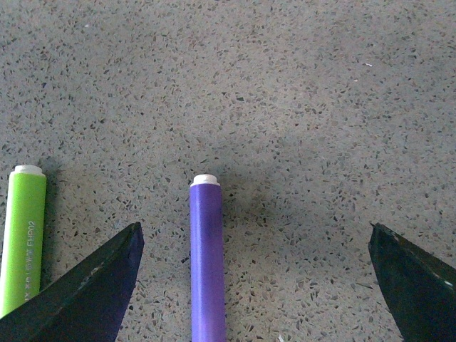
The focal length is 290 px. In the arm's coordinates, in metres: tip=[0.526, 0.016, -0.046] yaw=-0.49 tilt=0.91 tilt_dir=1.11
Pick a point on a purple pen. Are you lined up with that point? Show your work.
Purple pen: pixel (206, 236)
Spot straight below the gripper: (247, 250)
Gap right in the picture ≈ -0.020 m
Gap up in the picture ≈ 0.005 m
Picture right, in the arm's axes = (cos(yaw), sin(yaw)) = (cos(-0.49), sin(-0.49)) = (0.882, -0.471)
Picture up, in the arm's axes = (-sin(yaw), cos(yaw)) = (0.471, 0.882)
Move = gap right · picture right + gap up · picture up = -0.020 · (0.882, -0.471) + 0.005 · (0.471, 0.882) = (-0.015, 0.014) m
New position = tip + move = (0.526, 0.016) + (-0.015, 0.014) = (0.511, 0.030) m
Length of the move = √((-0.015)² + 0.014²) = 0.021 m
Lined up (within 0.02 m)? 0.021 ≥ 0.02, so no
